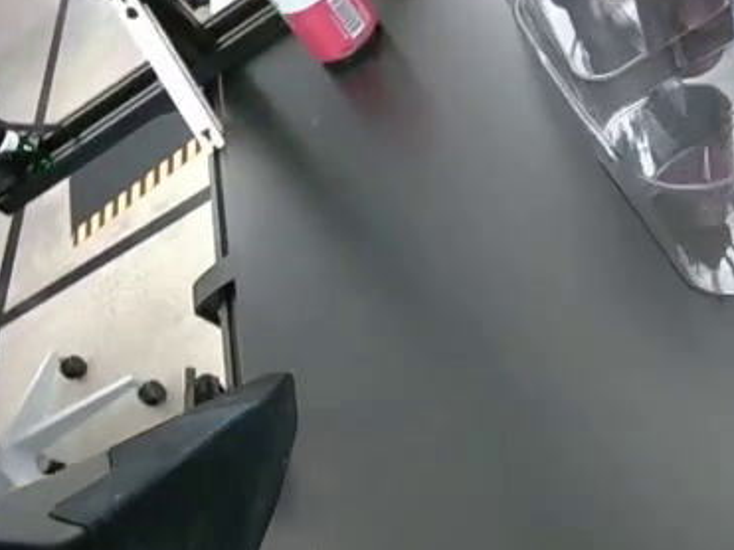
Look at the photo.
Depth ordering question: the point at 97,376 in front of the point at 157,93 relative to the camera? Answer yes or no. no
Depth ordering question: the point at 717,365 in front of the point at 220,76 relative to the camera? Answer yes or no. yes
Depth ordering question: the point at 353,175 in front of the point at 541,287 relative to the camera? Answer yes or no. no
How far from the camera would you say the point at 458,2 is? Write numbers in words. five hundred twenty-two millimetres
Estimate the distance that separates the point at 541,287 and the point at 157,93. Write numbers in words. four hundred ninety-five millimetres
